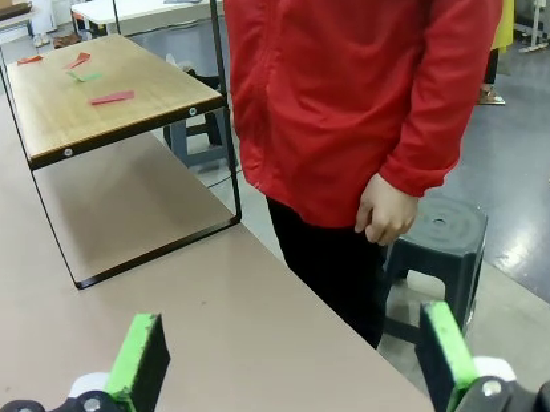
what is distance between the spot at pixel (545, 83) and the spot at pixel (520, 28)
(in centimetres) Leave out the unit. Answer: 134.4
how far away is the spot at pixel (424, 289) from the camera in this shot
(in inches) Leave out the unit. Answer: 60.5
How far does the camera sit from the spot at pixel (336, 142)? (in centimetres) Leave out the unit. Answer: 62.6
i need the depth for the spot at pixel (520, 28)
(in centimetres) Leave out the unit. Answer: 421.6
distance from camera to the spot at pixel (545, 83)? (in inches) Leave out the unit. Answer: 127.9
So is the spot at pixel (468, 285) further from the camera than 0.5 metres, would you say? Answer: yep
